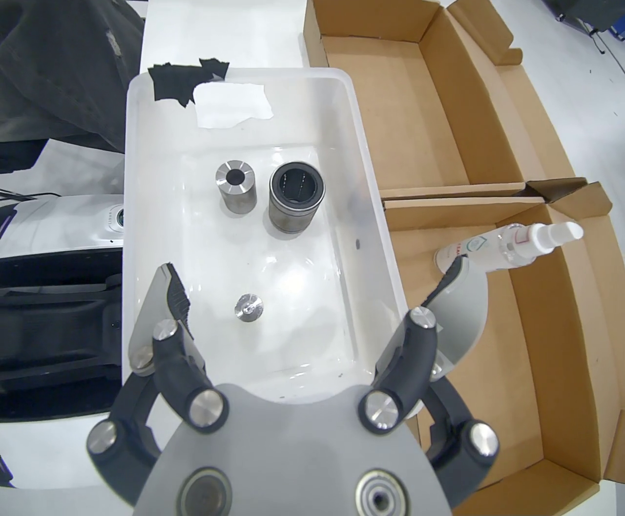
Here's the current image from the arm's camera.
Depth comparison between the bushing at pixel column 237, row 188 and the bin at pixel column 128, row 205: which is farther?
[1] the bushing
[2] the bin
1
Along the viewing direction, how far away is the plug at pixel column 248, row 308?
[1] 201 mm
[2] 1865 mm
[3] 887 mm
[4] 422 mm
1
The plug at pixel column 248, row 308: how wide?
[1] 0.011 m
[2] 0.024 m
2
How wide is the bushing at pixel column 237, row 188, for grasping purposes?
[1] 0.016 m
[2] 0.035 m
2
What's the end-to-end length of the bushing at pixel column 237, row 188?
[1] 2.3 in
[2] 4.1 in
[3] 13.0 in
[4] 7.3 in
1
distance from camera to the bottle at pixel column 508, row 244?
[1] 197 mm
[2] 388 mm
1
